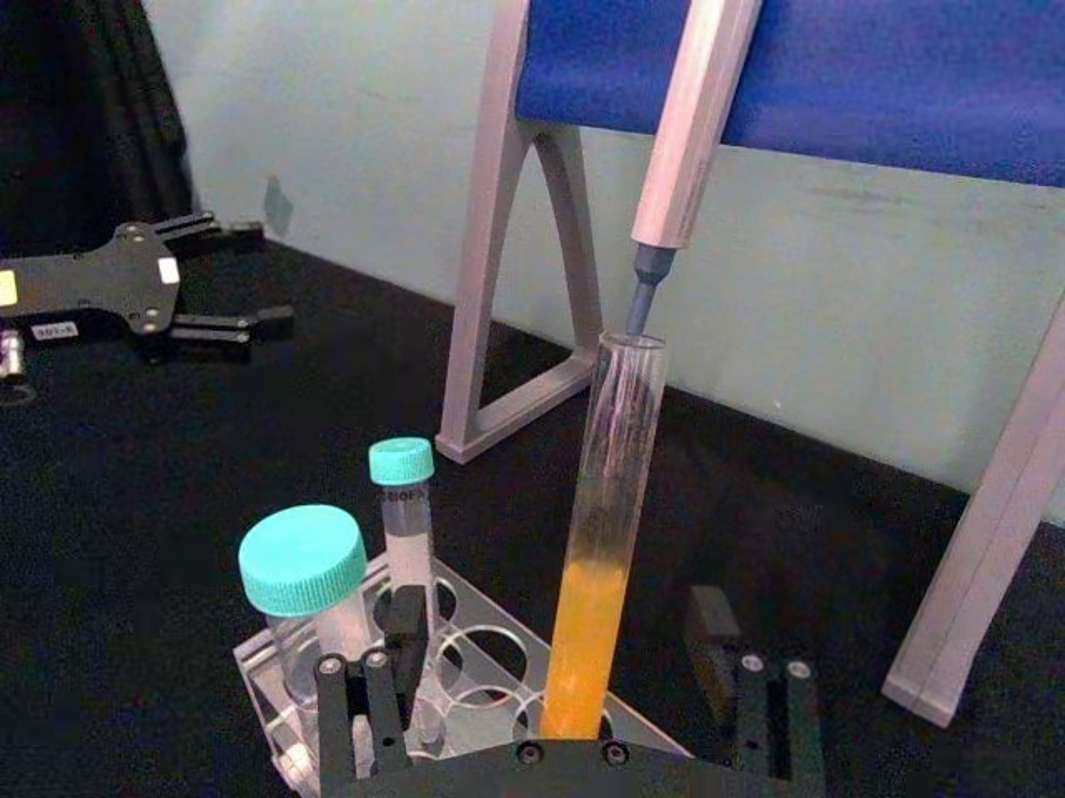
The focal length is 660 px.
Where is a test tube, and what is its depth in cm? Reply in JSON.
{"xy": [629, 361], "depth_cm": 15.8}
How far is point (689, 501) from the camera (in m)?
0.390
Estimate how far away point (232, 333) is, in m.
0.334
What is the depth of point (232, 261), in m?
0.761
